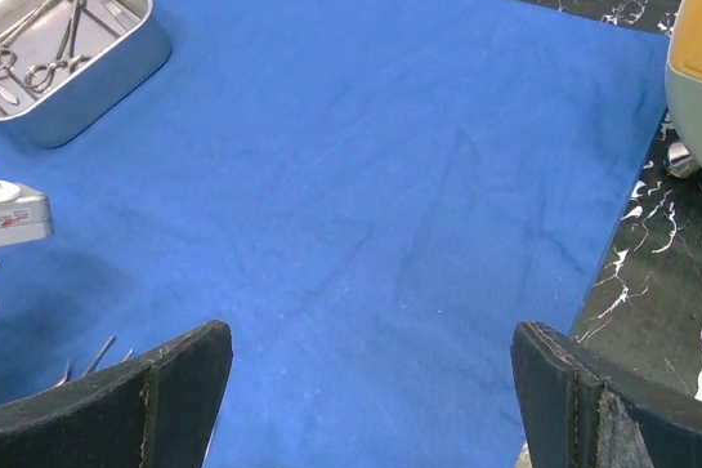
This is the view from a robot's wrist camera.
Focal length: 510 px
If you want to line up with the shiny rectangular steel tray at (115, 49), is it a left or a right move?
left

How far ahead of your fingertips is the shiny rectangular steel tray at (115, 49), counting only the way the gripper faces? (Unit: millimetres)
~305 millimetres

